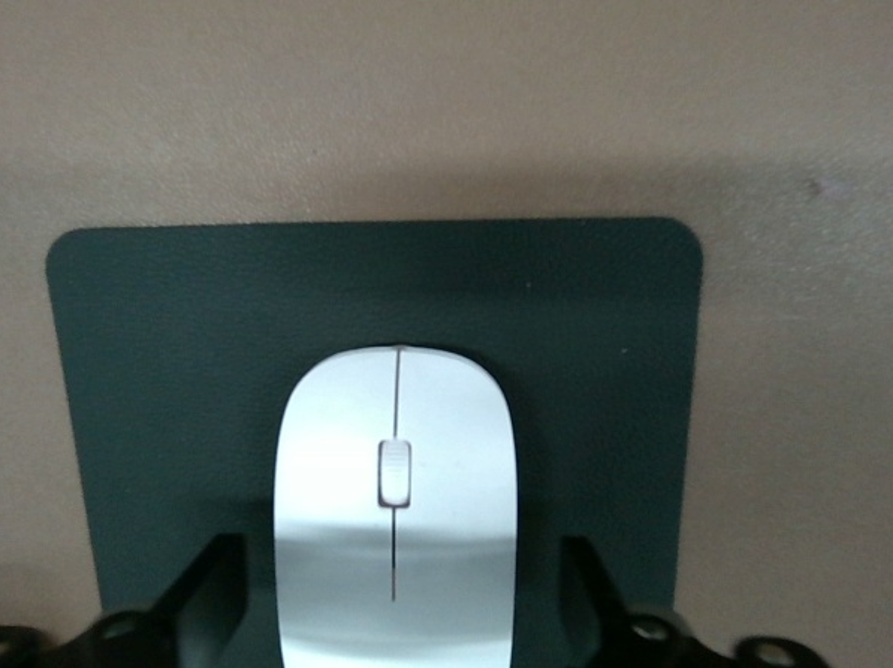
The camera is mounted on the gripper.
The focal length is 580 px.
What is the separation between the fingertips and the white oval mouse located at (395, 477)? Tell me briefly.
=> The distance from the fingertips to the white oval mouse located at (395, 477) is 1.7 in.
